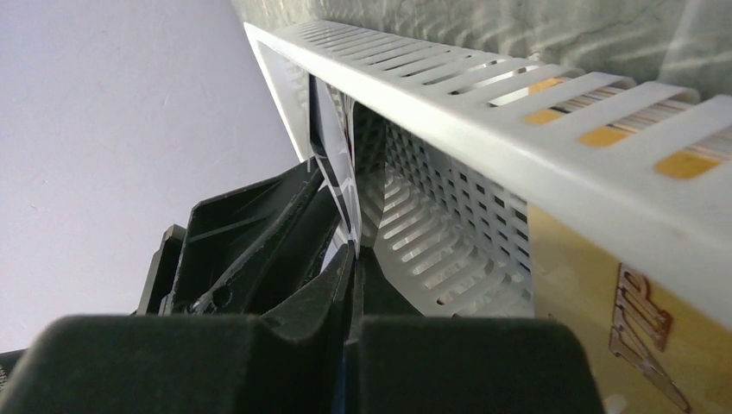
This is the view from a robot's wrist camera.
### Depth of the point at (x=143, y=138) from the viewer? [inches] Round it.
26

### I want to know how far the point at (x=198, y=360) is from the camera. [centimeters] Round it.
3

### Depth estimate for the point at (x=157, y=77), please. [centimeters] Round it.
63

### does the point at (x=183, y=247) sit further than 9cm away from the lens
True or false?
True

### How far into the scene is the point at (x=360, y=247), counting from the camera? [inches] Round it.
5

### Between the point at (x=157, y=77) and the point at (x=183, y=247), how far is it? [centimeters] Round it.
57

